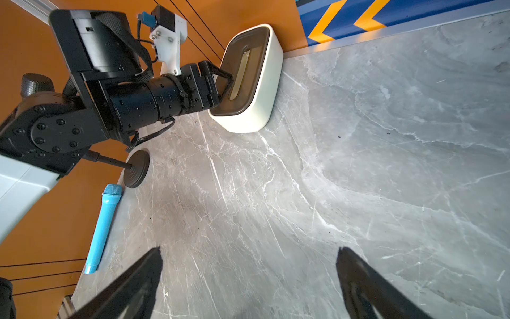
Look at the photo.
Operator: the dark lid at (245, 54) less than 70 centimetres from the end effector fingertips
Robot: yes
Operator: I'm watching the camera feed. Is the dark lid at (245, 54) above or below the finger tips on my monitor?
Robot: above
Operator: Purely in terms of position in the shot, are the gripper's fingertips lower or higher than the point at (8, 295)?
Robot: higher
